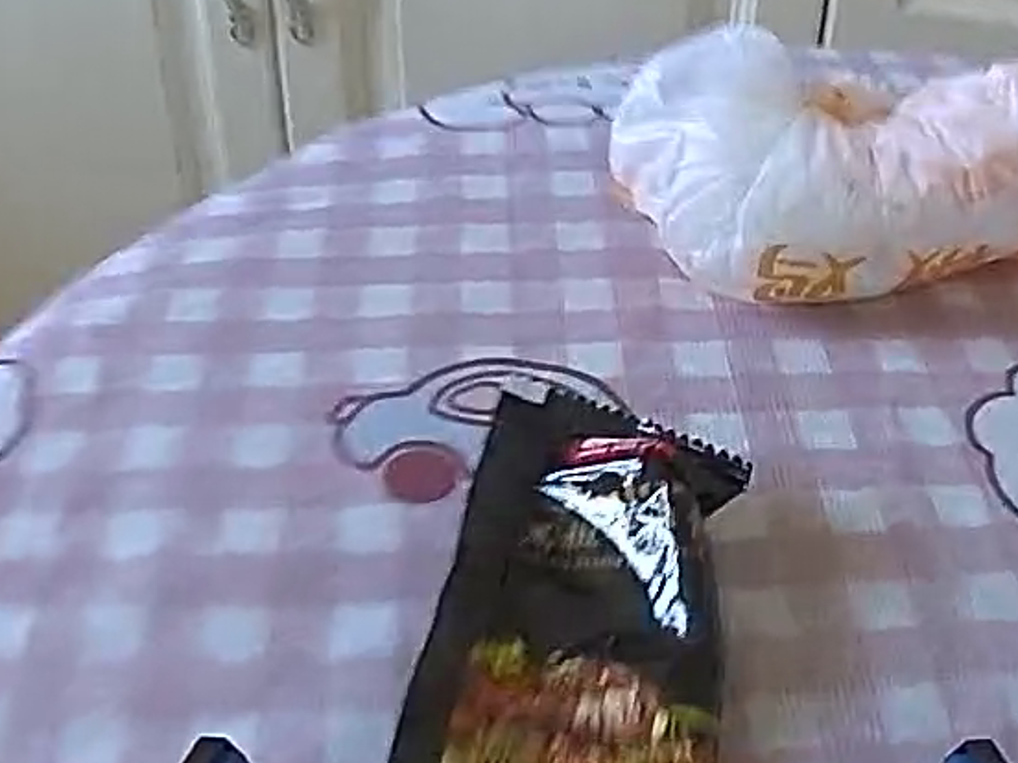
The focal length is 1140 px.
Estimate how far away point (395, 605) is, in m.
0.208
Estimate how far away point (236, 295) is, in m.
0.271
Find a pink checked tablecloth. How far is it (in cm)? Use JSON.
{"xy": [963, 668], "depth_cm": 20.3}
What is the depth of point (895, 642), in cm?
20.7
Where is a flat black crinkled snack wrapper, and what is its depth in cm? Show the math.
Pixel: (585, 658)
Opposite edges: (441, 584), (723, 672)
Span in pixels = sqrt((723 - 441)^2 + (672 - 584)^2) = 295 px
Actual span ≈ 5.0 cm
Depth = focal length * actual span / span in pixels = 1140 * 5.0 / 295 = 19.3 cm
